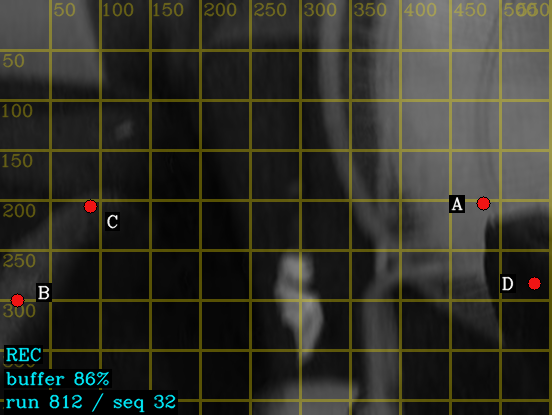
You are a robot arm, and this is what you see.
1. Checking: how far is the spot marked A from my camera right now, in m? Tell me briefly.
0.369 m or so.
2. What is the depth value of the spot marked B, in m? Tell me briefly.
I'd estimate 0.068 m.
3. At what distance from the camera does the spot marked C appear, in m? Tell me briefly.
0.093 m or so.
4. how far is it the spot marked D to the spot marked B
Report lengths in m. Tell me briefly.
0.073 m
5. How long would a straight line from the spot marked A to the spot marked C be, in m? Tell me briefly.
Best guess: 0.321 m.
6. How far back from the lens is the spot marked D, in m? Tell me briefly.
Roughly 0.087 m from the viewpoint.
